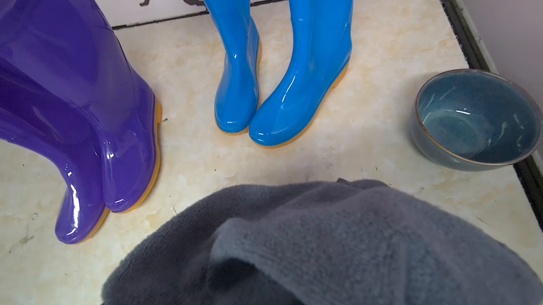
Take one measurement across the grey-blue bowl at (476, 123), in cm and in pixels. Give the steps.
Real span ~ 14.2 cm
Edge pixels: (471, 171), (485, 72)
Span in the image = sqrt((485 - 471)**2 + (171 - 72)**2) = 100 px
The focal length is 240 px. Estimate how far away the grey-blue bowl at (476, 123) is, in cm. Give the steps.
Distance = focal length * real span / span in the image = 240 * 14.2 / 100 = 34.1 cm
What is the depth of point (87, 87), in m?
0.32
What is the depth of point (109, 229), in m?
0.42
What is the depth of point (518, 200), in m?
0.32
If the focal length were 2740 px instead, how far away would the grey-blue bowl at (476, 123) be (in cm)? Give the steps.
Distance = focal length * real span / span in the image = 2740 * 14.2 / 100 = 389.1 cm
